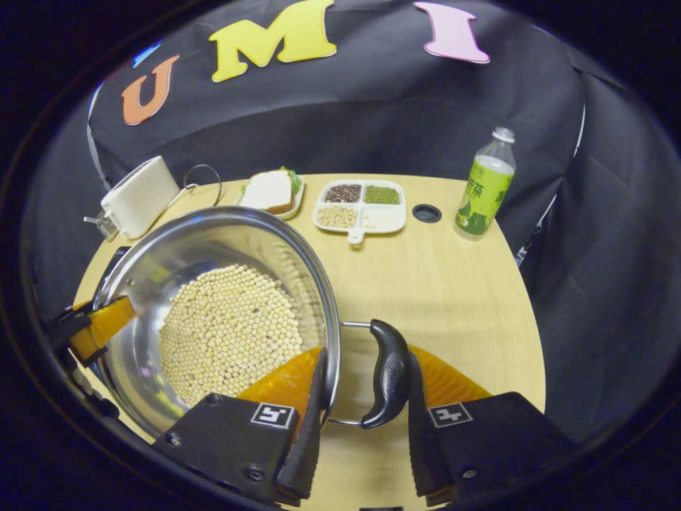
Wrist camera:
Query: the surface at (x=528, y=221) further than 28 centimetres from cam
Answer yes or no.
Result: yes
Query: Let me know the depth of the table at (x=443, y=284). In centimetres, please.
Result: It's roughly 29.7 centimetres from the lens.
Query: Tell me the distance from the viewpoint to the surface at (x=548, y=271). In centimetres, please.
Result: 58.1 centimetres, roughly.
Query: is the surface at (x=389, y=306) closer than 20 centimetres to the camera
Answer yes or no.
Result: no
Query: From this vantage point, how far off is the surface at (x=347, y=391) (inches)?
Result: 8.4 inches or so.
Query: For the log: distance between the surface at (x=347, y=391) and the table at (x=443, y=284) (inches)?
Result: I'd say 8.1 inches.
